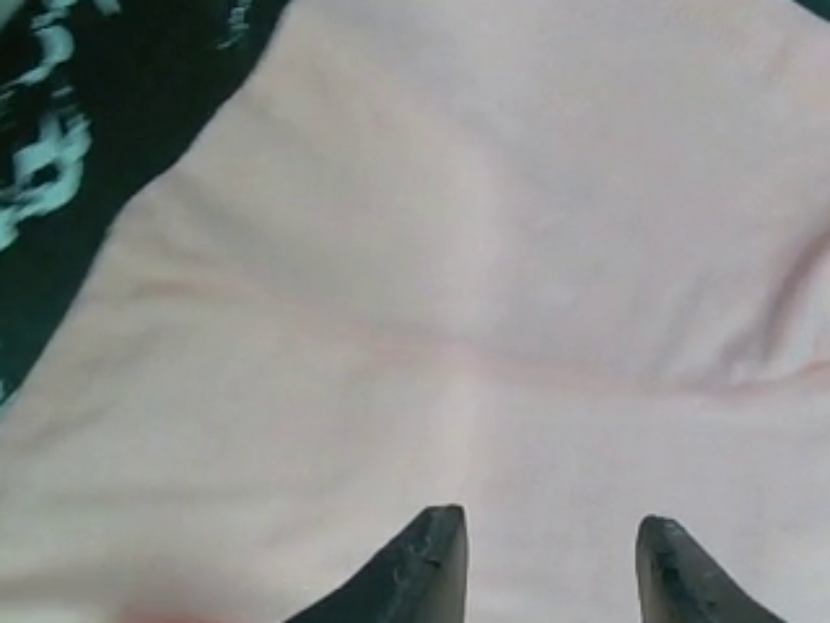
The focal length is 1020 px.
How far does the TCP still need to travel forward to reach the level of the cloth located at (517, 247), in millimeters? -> Roughly 148 millimeters ahead of the tips.
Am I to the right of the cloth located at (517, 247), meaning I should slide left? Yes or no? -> Yes
